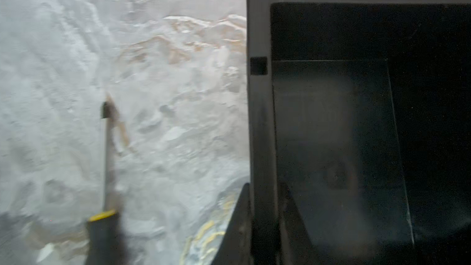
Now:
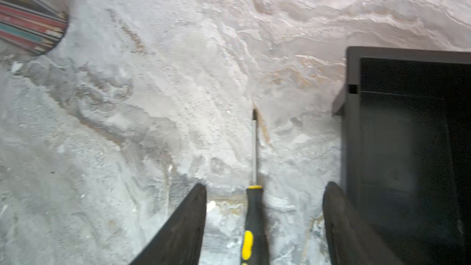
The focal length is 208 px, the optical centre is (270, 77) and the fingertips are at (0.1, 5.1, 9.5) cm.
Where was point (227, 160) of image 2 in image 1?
[69, 181]
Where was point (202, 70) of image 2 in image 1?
[28, 55]
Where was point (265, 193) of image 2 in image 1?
[124, 218]
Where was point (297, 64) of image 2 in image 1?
[168, 29]
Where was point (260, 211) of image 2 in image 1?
[117, 244]
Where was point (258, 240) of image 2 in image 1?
out of view
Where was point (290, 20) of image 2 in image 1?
out of view
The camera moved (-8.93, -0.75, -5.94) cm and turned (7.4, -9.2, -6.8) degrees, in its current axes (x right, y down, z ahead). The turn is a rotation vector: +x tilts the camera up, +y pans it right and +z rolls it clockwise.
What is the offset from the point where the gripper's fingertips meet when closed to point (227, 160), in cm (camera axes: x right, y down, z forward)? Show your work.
In image 1: (69, 181)
Lens distortion: small
Corrected for the turn = (69, 181) rotated by (-7.4, 9.2, 6.8) degrees = (105, 178)
Parallax in x = 105 - 227 = -122 px
Pixels from centre = 105 - 270 = -165 px
Depth = (focal length * move right - pixels from centre * move ahead) / parallax = (208 * (-8.93) - (-165) * (-5.94)) / (-122) = (-1857.44 - 980.1) / (-122) = -2837.54 / (-122) = 23.3 cm
Right of the camera: about -4.8 cm
Down from the camera: about 8.6 cm
From the fingertips = (right, down, depth) - fingertips = (-4.8, 8.6, 23.3) - (0.1, 5.1, 9.5) = (-4.9, 3.5, 13.8) cm
Would closing now pinch that exact spot? no
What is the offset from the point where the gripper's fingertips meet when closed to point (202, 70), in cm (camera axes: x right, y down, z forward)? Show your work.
In image 1: (28, 55)
Lens distortion: small
Corrected for the turn = (28, 55) rotated by (-7.4, 9.2, 6.8) degrees = (99, 61)
Parallax in x = 99 - 202 = -103 px
Pixels from centre = 99 - 270 = -171 px
Depth = (focal length * move right - pixels from centre * move ahead) / parallax = (208 * (-8.93) - (-171) * (-5.94)) / (-103) = (-1857.44 - 1015.74) / (-103) = -2873.18 / (-103) = 27.9 cm
Right of the camera: about -9.1 cm
Down from the camera: about -0.8 cm
From the fingertips = (right, down, depth) - fingertips = (-9.1, -0.8, 27.9) - (0.1, 5.1, 9.5) = (-9.2, -5.9, 18.4) cm
Would closing now pinch that exact spot? no
